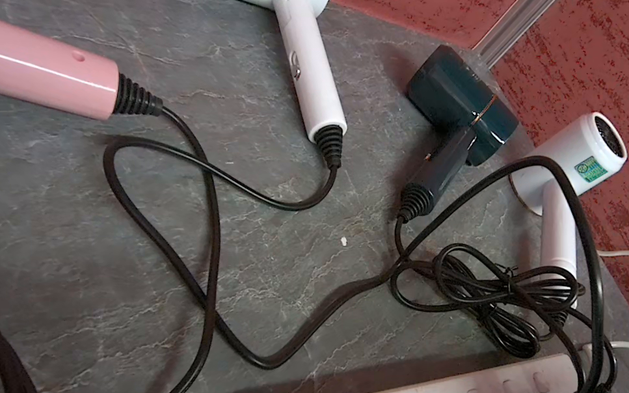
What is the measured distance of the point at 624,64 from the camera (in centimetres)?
61.2

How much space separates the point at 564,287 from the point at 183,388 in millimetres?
270

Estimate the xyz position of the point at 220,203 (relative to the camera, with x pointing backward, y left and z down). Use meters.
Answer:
(-0.294, 0.060, 0.006)

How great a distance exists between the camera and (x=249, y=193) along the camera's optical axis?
30.7cm

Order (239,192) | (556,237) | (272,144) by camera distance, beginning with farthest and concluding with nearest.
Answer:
(556,237) > (272,144) > (239,192)

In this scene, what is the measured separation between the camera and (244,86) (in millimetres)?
370

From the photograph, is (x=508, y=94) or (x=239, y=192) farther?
(x=508, y=94)

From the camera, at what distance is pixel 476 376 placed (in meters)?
0.284

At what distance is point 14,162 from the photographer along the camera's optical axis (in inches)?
9.56

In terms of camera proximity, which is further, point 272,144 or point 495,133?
point 495,133

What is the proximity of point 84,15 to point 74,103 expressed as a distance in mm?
94

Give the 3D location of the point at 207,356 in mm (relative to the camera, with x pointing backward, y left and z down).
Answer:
(-235, 56, 81)

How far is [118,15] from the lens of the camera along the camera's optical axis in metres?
0.339

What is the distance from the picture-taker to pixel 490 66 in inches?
30.09

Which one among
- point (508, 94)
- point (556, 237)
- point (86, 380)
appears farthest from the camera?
point (508, 94)

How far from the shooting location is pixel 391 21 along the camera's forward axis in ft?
2.061

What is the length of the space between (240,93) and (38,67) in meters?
0.144

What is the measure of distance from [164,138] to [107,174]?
0.061 meters

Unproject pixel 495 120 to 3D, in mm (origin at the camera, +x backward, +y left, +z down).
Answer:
(-460, -195, -75)

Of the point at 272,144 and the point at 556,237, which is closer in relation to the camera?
the point at 272,144

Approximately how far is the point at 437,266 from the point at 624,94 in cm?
47.9

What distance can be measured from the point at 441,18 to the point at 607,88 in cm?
26.6

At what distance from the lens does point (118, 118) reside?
290 mm
